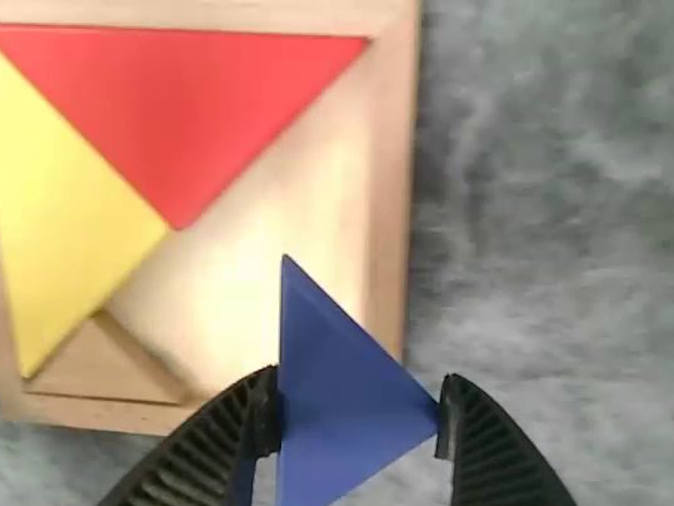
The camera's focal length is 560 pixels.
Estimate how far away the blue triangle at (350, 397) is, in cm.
11.5
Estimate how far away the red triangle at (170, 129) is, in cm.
13.7
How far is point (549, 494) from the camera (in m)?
0.090
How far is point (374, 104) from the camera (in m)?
0.142
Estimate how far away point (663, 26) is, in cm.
13.3
